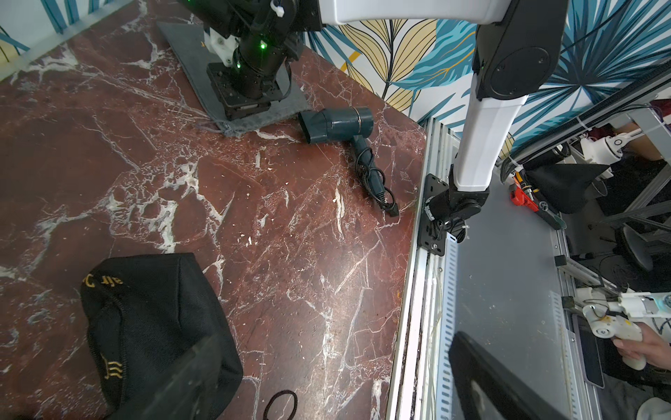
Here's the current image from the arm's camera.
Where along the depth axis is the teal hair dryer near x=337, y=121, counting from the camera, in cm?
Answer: 48.0
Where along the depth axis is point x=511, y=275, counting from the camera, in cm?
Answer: 61.6
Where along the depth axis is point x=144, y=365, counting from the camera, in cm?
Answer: 22.8
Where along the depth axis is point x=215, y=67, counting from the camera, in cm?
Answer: 34.9
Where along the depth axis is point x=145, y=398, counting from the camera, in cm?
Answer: 6.3
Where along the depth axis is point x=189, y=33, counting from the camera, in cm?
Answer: 46.4
